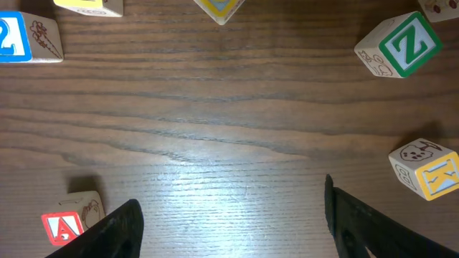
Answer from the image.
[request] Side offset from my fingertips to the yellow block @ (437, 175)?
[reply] My estimate is 15.2 centimetres to the right.
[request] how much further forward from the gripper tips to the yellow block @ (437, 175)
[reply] Roughly 6.7 centimetres.
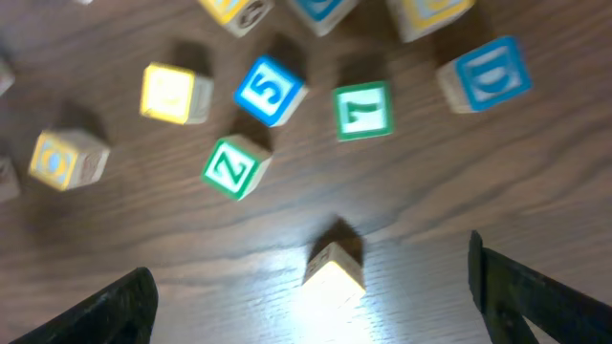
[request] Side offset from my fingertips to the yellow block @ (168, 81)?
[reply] My estimate is 8.2 centimetres to the left.
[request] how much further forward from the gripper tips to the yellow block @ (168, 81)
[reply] Roughly 12.0 centimetres.
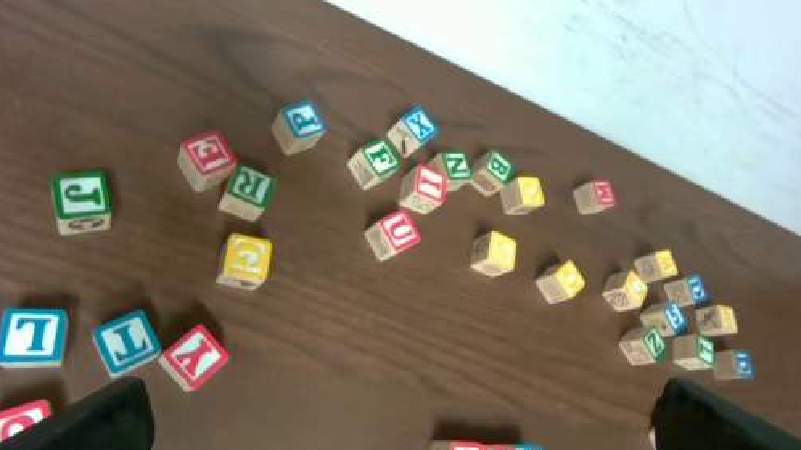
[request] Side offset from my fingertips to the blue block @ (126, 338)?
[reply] My estimate is 16.5 centimetres to the left.
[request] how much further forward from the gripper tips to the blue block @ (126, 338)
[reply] Roughly 18.2 centimetres.
